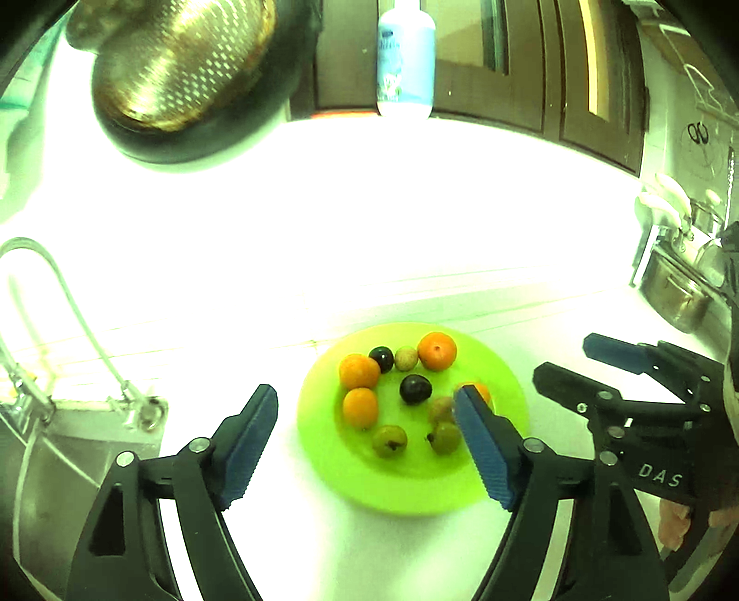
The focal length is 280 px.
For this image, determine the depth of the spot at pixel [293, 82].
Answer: The depth is 17.2 cm.
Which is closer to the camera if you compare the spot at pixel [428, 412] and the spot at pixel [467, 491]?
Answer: The spot at pixel [467, 491] is nearer the lens.
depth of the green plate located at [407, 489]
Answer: 18.6 cm or so.
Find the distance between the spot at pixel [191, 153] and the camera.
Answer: Around 18.3 cm.
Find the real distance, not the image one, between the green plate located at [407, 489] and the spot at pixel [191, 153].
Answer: Straight line: 33.0 cm.
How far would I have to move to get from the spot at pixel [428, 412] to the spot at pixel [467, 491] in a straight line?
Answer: 8.8 cm
